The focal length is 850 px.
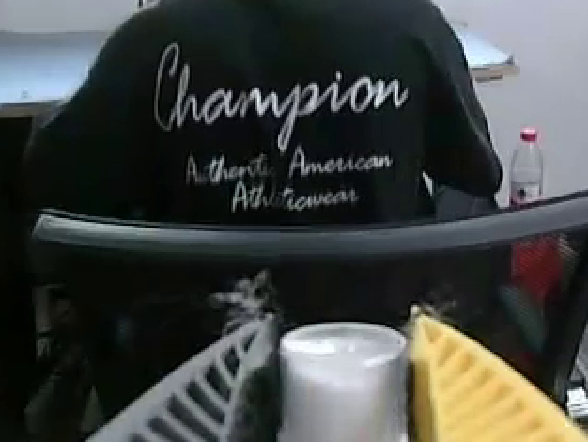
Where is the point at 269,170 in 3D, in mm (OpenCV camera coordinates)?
(-25, -51, 862)

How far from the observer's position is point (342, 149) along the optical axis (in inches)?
34.02

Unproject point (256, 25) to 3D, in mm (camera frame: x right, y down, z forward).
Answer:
(-38, -195, 840)

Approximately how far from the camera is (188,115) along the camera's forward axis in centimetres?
84.2

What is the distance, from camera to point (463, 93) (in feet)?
3.028

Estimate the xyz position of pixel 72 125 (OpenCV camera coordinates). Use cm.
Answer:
(-22.4, -9.8, 88.3)

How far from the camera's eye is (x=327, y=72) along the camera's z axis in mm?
845

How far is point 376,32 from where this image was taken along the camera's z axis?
856 millimetres

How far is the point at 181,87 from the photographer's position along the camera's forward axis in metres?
0.837

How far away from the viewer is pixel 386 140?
2.859 ft

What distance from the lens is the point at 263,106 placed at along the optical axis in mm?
841

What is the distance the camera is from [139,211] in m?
0.911
